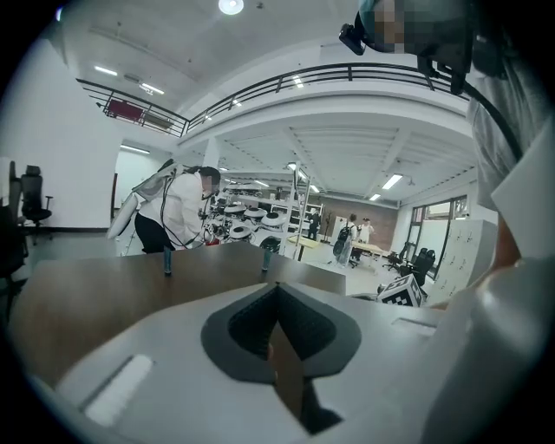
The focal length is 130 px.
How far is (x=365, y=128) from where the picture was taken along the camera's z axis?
5.242 ft

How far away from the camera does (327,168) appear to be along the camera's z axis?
12.379ft

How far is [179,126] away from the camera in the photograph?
3.640 metres

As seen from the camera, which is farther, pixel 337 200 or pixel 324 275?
pixel 337 200

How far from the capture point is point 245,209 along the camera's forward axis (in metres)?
2.304

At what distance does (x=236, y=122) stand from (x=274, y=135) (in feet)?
2.805

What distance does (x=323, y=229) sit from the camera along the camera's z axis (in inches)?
212.93

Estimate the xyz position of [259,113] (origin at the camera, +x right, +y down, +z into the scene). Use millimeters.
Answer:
(-278, -1747, 1794)

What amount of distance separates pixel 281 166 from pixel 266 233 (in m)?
3.407

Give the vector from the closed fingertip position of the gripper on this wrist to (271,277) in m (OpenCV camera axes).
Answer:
(-0.029, 0.205, 0.439)

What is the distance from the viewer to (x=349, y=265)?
3.703 m

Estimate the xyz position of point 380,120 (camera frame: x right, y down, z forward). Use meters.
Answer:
(1.243, -1.197, 1.096)

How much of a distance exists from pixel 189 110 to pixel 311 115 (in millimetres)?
6458

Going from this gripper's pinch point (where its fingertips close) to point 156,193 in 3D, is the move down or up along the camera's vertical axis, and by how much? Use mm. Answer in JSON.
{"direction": "up", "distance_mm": 238}

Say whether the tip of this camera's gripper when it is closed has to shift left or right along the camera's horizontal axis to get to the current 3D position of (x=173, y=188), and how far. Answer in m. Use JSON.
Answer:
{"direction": "left", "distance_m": 0.744}

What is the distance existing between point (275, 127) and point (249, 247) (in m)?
1.975

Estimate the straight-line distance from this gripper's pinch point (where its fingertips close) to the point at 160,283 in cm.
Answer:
47.1

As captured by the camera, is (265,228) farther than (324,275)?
Yes

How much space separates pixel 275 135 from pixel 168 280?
2.996 metres

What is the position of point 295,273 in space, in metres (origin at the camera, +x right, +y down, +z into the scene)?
(0.093, 0.271, 0.625)

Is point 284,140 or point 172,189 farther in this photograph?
point 284,140

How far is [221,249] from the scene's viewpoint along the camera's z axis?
762 mm

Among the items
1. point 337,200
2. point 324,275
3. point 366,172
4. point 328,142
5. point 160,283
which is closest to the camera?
point 160,283

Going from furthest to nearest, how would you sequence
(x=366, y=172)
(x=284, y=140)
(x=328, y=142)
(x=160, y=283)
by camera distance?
(x=366, y=172) > (x=284, y=140) > (x=328, y=142) > (x=160, y=283)

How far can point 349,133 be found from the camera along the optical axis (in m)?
1.858

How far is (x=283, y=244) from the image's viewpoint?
5.431 ft

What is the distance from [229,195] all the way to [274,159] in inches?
99.72
